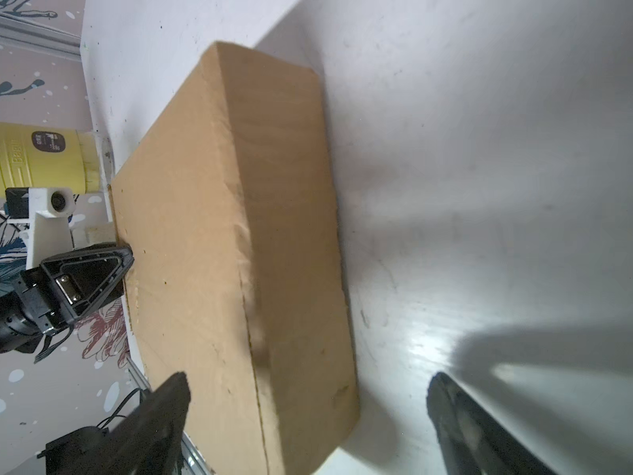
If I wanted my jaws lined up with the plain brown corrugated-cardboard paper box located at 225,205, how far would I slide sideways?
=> 30 mm left
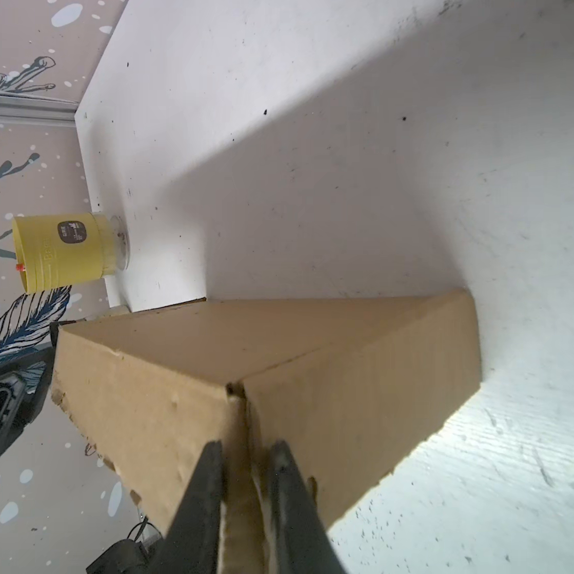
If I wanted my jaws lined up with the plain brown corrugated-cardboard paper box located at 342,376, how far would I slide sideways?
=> 33 mm right
